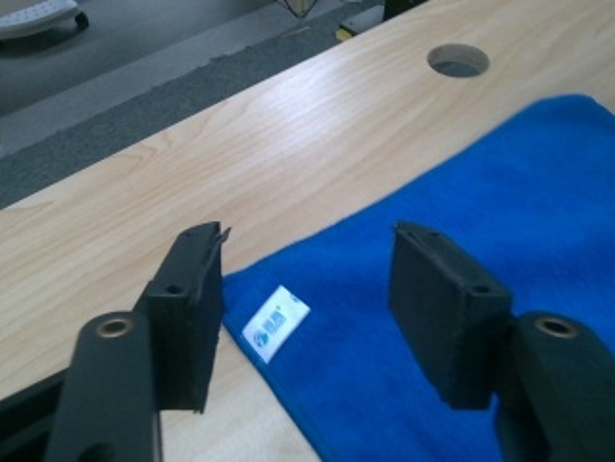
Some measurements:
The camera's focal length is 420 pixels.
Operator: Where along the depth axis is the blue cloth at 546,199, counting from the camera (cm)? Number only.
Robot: 25.6
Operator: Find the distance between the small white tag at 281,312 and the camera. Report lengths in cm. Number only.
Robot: 22.1
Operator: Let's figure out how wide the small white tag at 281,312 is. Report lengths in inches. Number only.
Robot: 0.8
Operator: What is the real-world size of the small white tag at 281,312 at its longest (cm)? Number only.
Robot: 3.4
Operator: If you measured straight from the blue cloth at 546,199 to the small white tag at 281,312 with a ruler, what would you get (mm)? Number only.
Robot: 180
